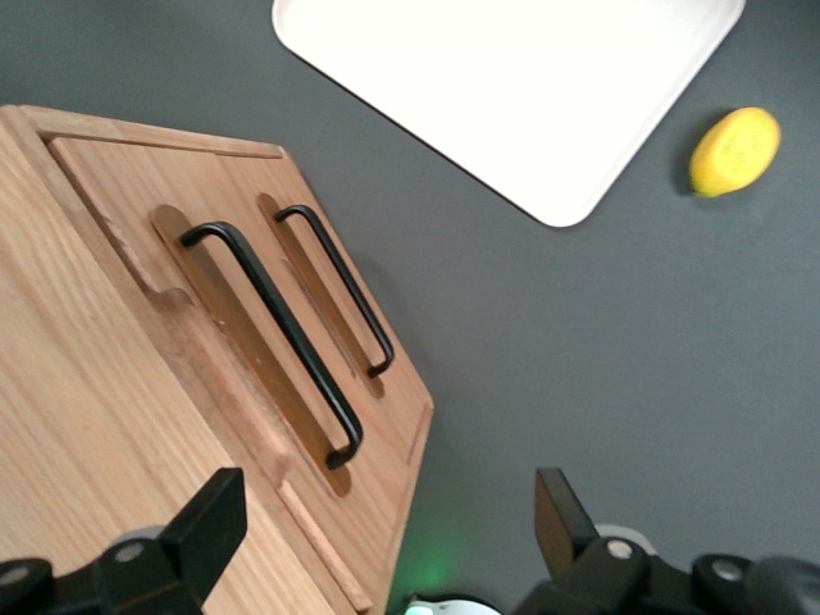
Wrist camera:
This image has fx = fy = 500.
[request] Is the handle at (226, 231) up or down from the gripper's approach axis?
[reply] up
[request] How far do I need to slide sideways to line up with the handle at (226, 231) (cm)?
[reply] 9.7 to the left
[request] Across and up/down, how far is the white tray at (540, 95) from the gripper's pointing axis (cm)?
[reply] 12.9 to the right, 21.8 up
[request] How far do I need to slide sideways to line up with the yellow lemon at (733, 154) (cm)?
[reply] 29.1 to the right
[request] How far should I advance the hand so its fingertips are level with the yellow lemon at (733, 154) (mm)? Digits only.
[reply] 304
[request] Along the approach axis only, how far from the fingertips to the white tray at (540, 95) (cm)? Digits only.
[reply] 35.8
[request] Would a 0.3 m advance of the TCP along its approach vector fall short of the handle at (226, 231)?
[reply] nope
